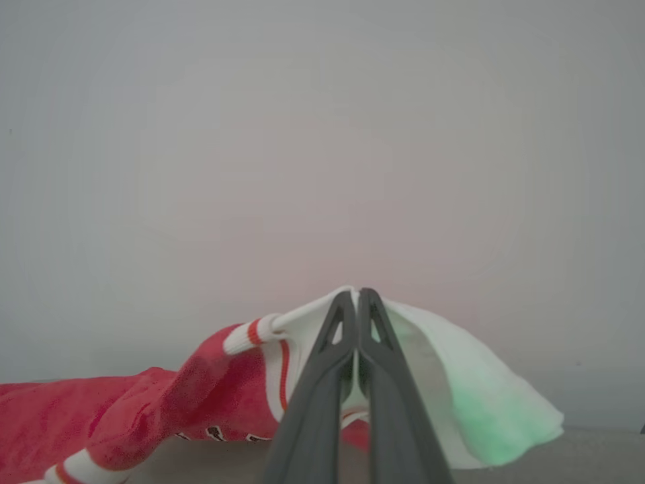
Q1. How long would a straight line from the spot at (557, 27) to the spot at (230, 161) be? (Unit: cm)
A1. approx 29.8 cm

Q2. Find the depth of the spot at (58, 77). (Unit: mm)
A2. I'd estimate 338 mm.

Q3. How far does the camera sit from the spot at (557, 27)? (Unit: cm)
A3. About 22.5 cm.

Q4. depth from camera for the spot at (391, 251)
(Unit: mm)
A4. About 348 mm.

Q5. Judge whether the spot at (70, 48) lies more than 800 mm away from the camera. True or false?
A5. false

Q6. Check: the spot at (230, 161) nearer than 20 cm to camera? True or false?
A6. false

